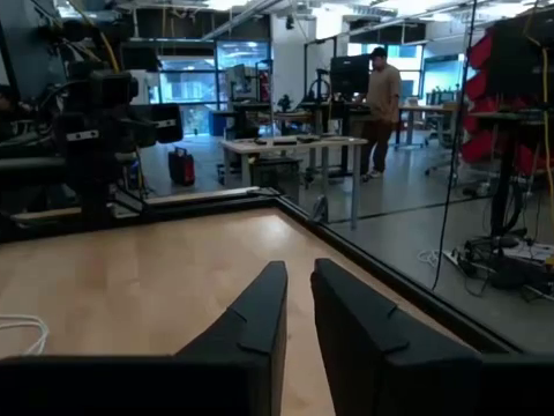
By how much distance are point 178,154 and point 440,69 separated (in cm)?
386.9

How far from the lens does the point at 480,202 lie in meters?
3.619

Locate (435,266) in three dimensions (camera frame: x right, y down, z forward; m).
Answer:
(1.002, 0.369, 2.405)

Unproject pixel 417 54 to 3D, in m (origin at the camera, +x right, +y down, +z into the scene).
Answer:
(2.036, -2.223, 5.528)

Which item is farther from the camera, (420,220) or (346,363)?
(420,220)

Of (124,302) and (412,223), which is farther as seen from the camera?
(412,223)

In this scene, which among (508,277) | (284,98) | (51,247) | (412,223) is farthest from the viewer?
(284,98)

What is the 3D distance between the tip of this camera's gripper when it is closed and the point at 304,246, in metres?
0.504

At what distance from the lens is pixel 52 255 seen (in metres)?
0.579

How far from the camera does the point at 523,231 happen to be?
2500 millimetres

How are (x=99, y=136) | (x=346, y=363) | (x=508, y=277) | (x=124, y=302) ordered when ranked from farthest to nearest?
(x=508, y=277)
(x=99, y=136)
(x=124, y=302)
(x=346, y=363)

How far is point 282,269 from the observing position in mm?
96

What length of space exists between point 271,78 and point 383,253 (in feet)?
11.156

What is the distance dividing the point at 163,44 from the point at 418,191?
3.824 metres

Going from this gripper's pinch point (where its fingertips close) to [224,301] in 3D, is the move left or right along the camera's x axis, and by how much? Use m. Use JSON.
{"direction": "left", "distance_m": 0.071}

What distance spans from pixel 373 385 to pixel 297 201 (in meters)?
3.391

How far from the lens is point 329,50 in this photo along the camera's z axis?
17.847ft

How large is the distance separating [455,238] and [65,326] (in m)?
2.870

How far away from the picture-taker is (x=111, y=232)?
66.9 centimetres

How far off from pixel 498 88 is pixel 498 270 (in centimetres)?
106.0

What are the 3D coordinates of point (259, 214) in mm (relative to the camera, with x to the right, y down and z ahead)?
(-36, 13, 763)

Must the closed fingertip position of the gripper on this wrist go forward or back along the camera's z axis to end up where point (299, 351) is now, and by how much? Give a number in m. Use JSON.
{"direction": "forward", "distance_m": 0.256}

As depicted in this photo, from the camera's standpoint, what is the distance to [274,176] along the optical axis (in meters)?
3.206

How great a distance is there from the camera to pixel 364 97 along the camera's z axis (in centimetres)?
414.4

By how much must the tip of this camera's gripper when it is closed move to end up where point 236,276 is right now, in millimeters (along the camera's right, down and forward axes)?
(-63, 75, 406)

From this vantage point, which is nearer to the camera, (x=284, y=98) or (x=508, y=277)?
(x=508, y=277)

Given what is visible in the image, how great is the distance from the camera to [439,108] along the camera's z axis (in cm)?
477.0
